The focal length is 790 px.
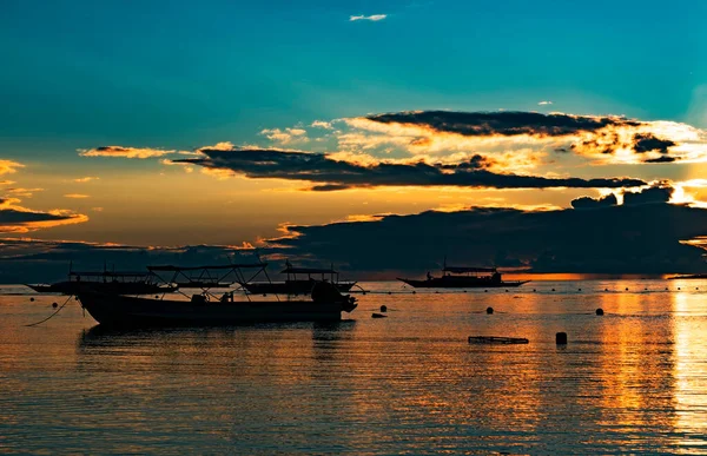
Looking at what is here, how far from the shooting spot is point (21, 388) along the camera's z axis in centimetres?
4356

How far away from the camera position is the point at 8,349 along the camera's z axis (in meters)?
69.4

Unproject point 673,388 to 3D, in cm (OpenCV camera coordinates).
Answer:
(1823, 913, 4506)

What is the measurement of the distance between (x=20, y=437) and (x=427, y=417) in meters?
16.8

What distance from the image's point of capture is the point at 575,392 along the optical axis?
42.7 m

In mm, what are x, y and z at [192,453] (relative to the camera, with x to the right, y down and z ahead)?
(-5794, 8108, 28484)

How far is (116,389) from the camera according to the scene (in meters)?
43.2

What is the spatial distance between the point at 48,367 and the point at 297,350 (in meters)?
21.7

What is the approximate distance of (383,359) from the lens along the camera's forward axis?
6006 centimetres

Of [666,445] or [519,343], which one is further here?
[519,343]

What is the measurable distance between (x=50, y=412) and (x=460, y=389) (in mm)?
21552

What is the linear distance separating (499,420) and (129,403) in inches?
696

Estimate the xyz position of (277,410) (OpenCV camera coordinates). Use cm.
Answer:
(-357, 859, 3719)

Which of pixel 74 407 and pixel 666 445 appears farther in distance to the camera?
pixel 74 407

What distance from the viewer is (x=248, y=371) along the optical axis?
53281 mm

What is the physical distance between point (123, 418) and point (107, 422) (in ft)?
2.99

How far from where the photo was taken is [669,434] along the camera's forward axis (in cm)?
3147

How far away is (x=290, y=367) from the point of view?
184 ft

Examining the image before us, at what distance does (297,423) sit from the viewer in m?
33.8

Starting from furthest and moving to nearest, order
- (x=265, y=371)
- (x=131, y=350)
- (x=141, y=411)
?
(x=131, y=350) > (x=265, y=371) > (x=141, y=411)

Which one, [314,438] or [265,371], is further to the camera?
[265,371]

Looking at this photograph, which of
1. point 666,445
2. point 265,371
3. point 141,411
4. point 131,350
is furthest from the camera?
point 131,350

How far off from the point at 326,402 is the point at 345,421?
16.6 feet
